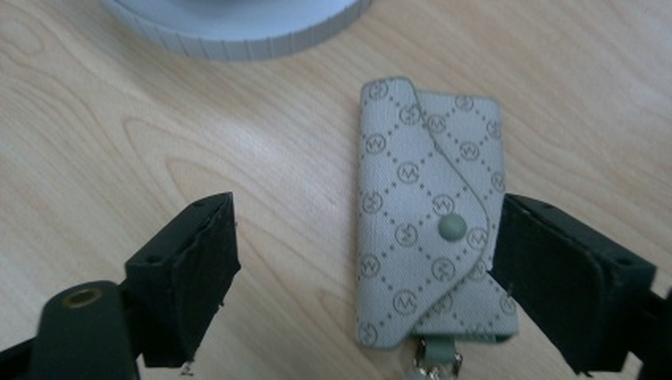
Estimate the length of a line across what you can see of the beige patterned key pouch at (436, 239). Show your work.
Real size ≈ 10.0 cm
Opposite edges: (436, 94), (436, 334)
Size in pixels = 334 - 94 = 240 px
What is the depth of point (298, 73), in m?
0.17
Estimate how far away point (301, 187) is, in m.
0.16
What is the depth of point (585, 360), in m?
0.06
